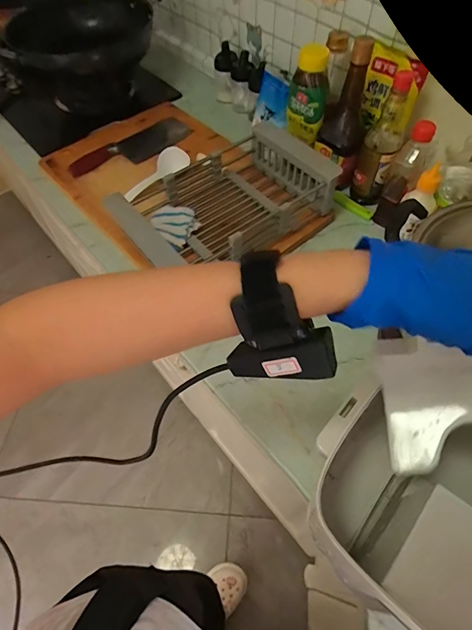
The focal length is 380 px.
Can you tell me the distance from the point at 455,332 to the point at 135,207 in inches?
23.61

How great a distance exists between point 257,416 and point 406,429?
9.73 inches

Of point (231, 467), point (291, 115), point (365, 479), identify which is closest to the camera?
point (365, 479)

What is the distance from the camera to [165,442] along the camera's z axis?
1361mm

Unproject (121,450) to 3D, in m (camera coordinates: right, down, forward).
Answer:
(-0.407, 0.484, 1.359)

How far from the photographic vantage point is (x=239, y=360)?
26.4 centimetres

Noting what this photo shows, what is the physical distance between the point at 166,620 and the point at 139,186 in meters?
0.691

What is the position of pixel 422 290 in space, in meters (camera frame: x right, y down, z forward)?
(0.099, -0.013, 0.201)

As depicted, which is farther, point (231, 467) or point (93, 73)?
point (231, 467)

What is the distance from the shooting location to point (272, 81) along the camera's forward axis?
31.29 inches

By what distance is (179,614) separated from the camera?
1.229 feet

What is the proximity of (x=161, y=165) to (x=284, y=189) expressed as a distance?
0.259 meters

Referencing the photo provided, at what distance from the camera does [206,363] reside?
0.606 m

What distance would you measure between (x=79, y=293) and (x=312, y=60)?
0.649m

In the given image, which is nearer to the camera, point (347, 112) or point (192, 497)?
point (347, 112)

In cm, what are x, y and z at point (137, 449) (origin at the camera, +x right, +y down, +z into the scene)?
(-35.0, 47.8, 135.1)

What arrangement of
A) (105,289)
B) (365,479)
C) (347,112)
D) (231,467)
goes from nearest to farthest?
(105,289), (365,479), (347,112), (231,467)

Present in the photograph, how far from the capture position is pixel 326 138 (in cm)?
72.6

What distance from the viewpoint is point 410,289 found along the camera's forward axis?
0.653 ft

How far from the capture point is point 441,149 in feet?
2.366

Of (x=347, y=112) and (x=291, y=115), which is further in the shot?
(x=291, y=115)

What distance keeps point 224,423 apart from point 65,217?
709mm

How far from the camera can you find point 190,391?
1138 mm
